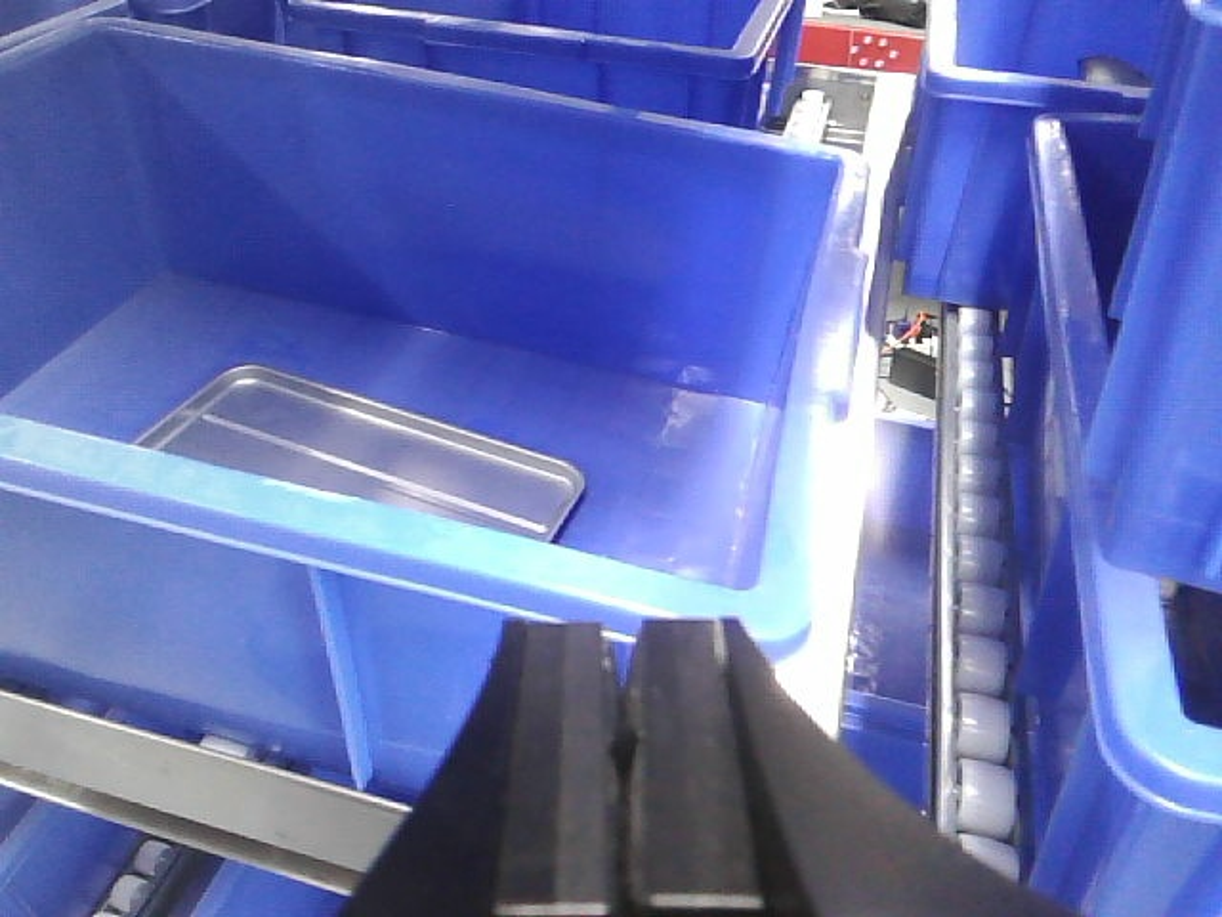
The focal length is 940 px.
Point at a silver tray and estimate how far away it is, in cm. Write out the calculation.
Pixel: (363, 472)
Opposite edges: (185, 403), (576, 498)
Apparent size = √((576 - 185)² + (498 - 403)²) = 402 px
Actual size ≈ 24.2 cm
Depth = focal length × actual size / apparent size = 940 × 24.2 / 402 = 56.6 cm
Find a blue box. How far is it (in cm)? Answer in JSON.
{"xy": [631, 363], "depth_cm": 61.1}
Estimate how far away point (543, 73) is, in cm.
65.0
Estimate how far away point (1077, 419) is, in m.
0.33
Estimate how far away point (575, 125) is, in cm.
52.7
